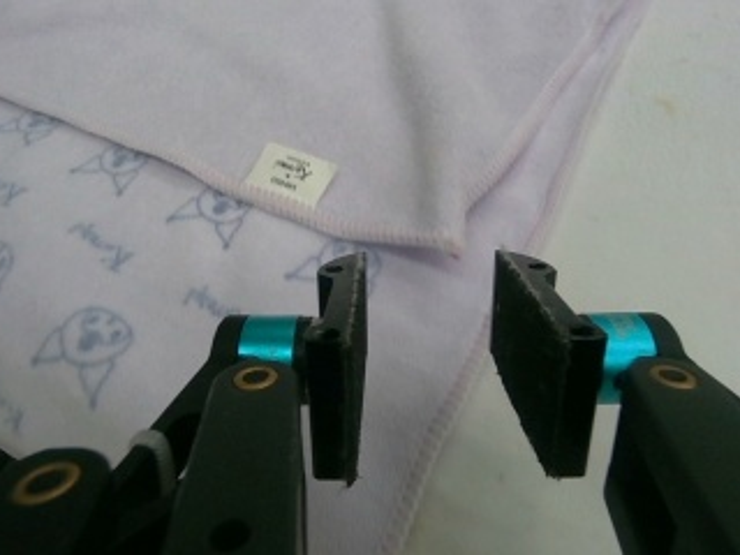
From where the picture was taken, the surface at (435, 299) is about 15.3 centimetres away.
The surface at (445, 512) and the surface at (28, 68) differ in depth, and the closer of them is the surface at (445, 512).
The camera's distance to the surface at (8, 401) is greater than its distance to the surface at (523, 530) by 3.0 centimetres.
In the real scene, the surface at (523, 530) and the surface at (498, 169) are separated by 11.8 centimetres, point to point.
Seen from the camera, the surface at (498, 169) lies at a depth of 18.1 centimetres.
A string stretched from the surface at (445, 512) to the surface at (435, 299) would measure 6.0 centimetres.
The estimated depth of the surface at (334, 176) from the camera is 18.5 centimetres.
